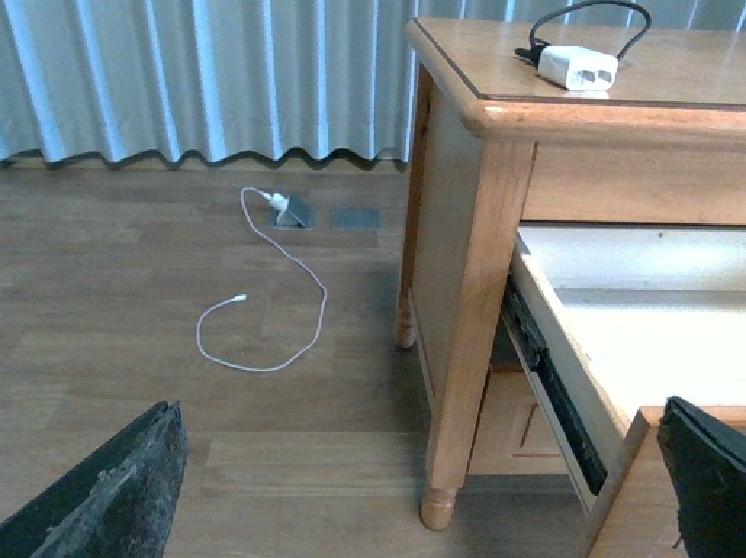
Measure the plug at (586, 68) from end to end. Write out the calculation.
Actual size ≈ 5.6 cm
Edge pixels: (539, 68), (617, 68)
Apparent size = 617 - 539 = 78 px
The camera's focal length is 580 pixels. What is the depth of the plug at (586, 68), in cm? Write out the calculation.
Distance from the camera = focal length × actual size / apparent size = 580 × 5.6 / 78 = 41.6 cm
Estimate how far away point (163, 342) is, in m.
1.020
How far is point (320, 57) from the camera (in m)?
1.556
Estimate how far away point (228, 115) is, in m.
1.662
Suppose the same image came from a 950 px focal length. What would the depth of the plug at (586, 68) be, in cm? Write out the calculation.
Distance from the camera = focal length × actual size / apparent size = 950 × 5.6 / 78 = 68.2 cm
